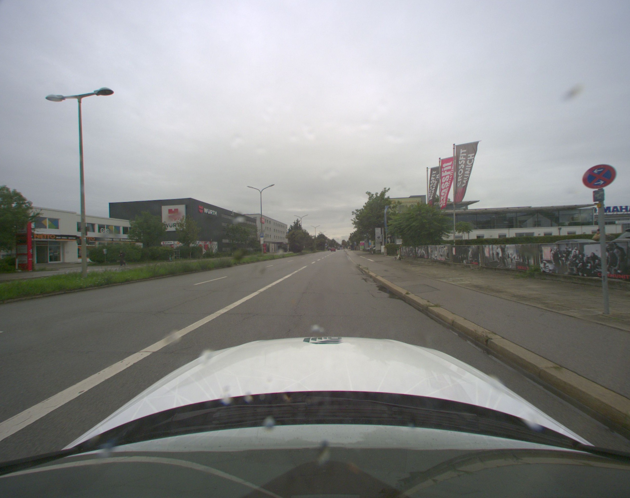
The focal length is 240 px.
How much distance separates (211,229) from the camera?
56212 millimetres

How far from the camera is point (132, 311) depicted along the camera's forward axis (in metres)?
6.41

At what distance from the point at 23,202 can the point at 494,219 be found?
206 ft

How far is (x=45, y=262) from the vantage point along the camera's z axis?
36744 mm

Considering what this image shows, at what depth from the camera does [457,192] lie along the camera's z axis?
51.5 feet

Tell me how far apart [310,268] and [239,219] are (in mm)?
57198

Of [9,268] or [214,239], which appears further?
[214,239]

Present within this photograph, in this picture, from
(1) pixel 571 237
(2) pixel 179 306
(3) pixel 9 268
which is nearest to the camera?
(2) pixel 179 306

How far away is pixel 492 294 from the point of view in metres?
6.44

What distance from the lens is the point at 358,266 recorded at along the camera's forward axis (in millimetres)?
20472

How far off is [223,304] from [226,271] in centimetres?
1242

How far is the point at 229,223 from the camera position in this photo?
65195mm

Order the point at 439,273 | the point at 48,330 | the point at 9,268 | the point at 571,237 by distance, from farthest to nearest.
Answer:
the point at 571,237, the point at 9,268, the point at 439,273, the point at 48,330

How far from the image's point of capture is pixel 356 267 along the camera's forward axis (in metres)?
20.4

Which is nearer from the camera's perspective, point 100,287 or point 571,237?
point 100,287

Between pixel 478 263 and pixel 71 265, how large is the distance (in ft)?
175

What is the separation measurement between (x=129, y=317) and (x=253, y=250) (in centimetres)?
7022

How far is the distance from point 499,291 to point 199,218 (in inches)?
2185

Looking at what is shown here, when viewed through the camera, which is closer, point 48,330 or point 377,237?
point 48,330

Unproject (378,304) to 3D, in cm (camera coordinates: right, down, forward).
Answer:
(170, 163, 681)

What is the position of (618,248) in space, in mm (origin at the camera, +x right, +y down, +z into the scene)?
(7489, 14, 5910)

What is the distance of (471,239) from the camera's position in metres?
40.2

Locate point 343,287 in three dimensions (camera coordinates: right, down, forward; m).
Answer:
(1.02, 1.66, 9.89)
